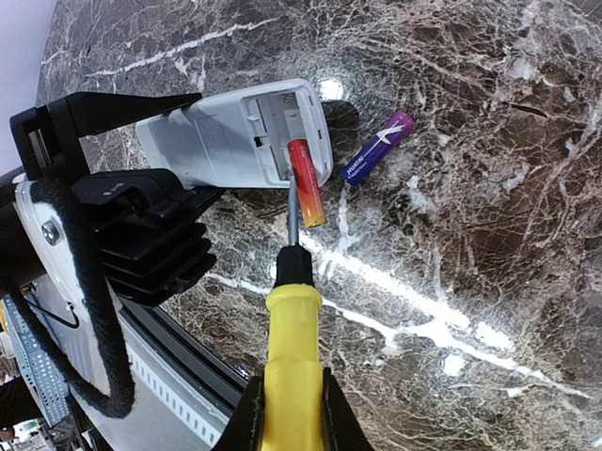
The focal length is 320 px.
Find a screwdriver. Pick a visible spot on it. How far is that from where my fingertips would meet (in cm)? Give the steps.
Where the fingertips would meet: at (293, 389), depth ≈ 9.4 cm
Screwdriver: at (293, 368), depth ≈ 8.1 cm
Forward = object depth - fingertip depth = 8.1 - 9.4 = -1.3 cm
Right of the fingertips ≈ 0.0 cm
Down from the fingertips ≈ -1.4 cm
Straight-line distance = √(forward² + right² + down²) = √((-1.3)² + 0.0² + (-1.4)²) = 1.9 cm
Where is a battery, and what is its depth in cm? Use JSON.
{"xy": [398, 127], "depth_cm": 13.2}
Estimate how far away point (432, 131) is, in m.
0.134
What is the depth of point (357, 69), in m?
0.147
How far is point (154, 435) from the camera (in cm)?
33.6
